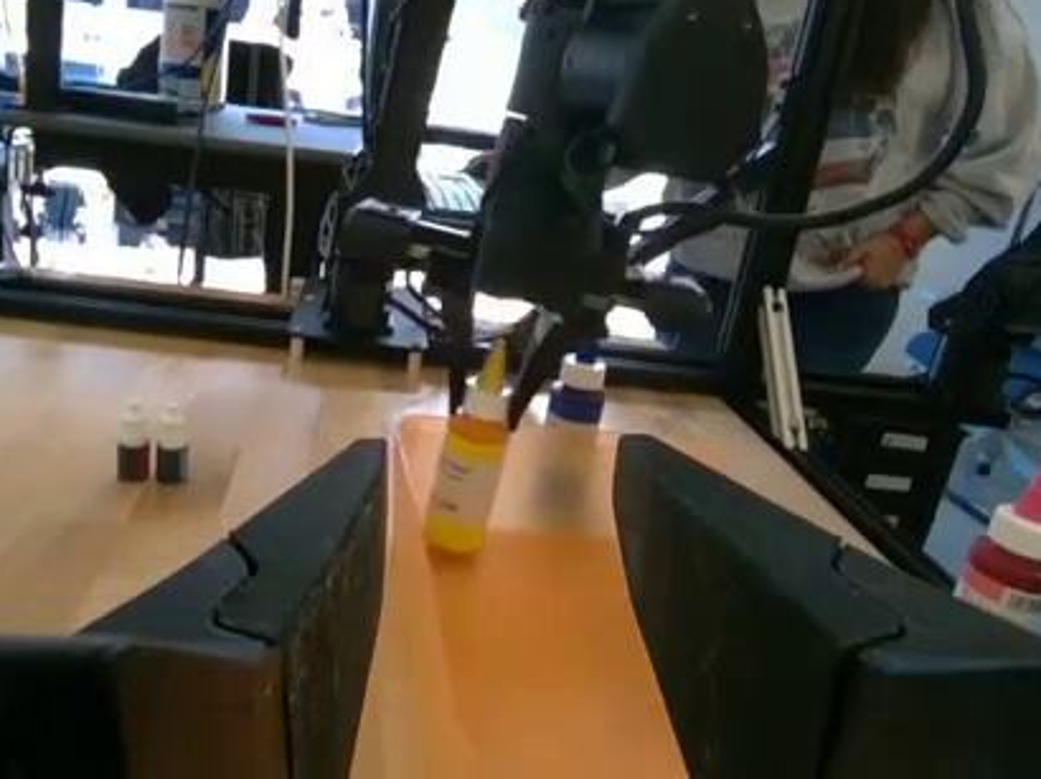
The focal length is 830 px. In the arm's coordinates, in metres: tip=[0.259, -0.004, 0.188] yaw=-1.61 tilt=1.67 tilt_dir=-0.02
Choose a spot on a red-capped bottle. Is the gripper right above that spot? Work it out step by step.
Red-capped bottle: pixel (1006, 579)
Going straight down, the gripper lands: below the image
Gap right in the image ~ 0.288 m
Gap up in the image ~ 0.239 m
Image right, in the arm's axes = (cos(yaw), sin(yaw)) = (cos(-1.61), sin(-1.61)) = (-0.039, -0.999)
Image up, in the arm's axes = (-sin(yaw), cos(yaw)) = (0.999, -0.039)
Move = gap right * image right + gap up * image up = 0.288 * (-0.039, -0.999) + 0.239 * (0.999, -0.039) = (0.228, -0.297) m
New position = tip + move = (0.259, -0.004) + (0.228, -0.297) = (0.487, -0.301) m
Distance to move = sqrt(0.228**2 + (-0.297)**2) = 0.374 m
Lined up (within 0.02 m)? 0.374 >= 0.02, so no
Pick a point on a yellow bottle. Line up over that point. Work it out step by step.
Yellow bottle: pixel (478, 432)
Going straight down, the gripper lands: below the image
Gap right in the image ~ 0.040 m
Gap up in the image ~ 0.301 m
Image right, in the arm's axes = (cos(yaw), sin(yaw)) = (cos(-1.61), sin(-1.61)) = (-0.039, -0.999)
Image up, in the arm's axes = (-sin(yaw), cos(yaw)) = (0.999, -0.039)
Move = gap right * image right + gap up * image up = 0.040 * (-0.039, -0.999) + 0.301 * (0.999, -0.039) = (0.299, -0.052) m
New position = tip + move = (0.259, -0.004) + (0.299, -0.052) = (0.558, -0.056) m
Distance to move = sqrt(0.299**2 + (-0.052)**2) = 0.303 m
Lined up before moving (within 0.02 m)? 0.303 >= 0.02, so no
